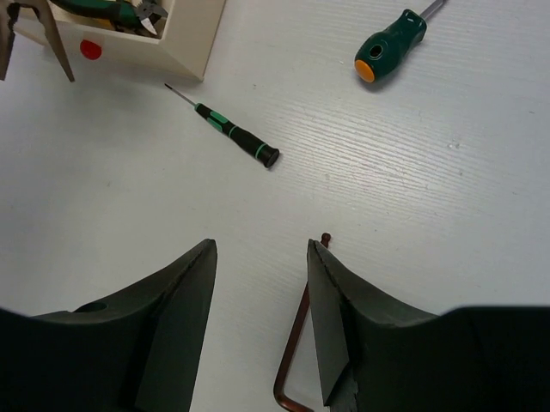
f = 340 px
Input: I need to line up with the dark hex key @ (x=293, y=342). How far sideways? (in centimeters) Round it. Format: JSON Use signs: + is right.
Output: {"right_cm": 2}
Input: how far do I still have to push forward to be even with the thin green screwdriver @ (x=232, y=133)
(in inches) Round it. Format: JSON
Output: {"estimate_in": 7}
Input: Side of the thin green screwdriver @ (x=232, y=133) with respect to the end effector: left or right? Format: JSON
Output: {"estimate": "left"}
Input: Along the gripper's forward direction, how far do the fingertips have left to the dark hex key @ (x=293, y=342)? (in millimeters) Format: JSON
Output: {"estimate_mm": 17}
